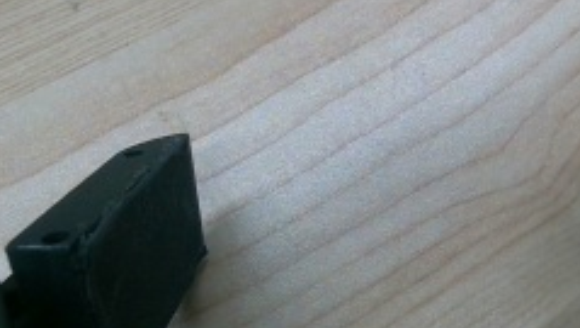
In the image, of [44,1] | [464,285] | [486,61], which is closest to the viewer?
[464,285]

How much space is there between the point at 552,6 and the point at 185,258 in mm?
101

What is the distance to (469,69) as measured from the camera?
11.5 centimetres

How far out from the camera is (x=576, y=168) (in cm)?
10.2

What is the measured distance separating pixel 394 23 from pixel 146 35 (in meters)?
0.06

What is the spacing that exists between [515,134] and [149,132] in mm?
78

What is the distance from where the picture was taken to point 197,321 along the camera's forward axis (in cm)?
9.9

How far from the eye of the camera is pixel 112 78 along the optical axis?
0.13m

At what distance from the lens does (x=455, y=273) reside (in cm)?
9.6

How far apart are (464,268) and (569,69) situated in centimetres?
5.4

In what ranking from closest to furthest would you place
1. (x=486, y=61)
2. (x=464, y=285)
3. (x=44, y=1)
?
(x=464, y=285) → (x=486, y=61) → (x=44, y=1)

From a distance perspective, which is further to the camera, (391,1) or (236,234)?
(391,1)

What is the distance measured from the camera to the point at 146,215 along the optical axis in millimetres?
80

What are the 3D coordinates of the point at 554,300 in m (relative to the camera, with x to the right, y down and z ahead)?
(0.049, 0.025, 0.091)

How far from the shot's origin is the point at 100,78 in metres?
0.13

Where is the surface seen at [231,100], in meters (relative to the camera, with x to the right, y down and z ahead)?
(-0.012, -0.014, 0.119)

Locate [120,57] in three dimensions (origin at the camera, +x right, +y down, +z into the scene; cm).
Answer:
(-3.8, -2.4, 12.8)

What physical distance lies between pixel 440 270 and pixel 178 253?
0.05m

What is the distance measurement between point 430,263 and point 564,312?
26mm

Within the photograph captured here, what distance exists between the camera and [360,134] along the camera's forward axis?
112mm

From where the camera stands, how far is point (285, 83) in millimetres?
120

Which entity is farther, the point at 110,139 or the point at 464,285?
the point at 110,139

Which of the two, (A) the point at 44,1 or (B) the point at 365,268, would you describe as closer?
(B) the point at 365,268
